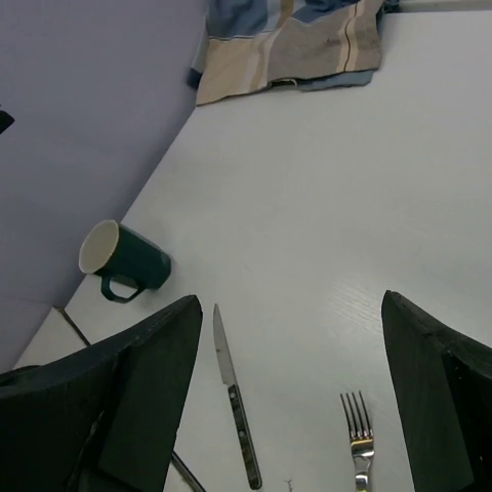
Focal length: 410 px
need to line the fingers up with the knife at x=224, y=361, which way, left or right?
Answer: Left.
Based on this wrist cam shot, is the fork at x=361, y=435 left of where the TCP is now?
Answer: No.
Estimate the camera's range to the fork at x=361, y=435. In centimeters, please. No need to be exact.
Answer: 39 centimetres.
